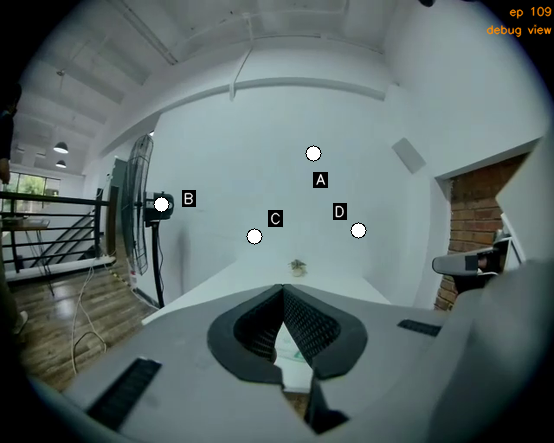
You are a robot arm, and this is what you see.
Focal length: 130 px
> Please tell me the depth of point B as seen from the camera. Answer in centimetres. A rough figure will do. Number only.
56
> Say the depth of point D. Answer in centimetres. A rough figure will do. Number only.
66
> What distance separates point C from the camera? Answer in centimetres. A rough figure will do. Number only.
74
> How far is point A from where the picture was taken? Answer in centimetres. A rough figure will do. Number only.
70
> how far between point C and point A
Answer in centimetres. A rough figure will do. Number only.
59
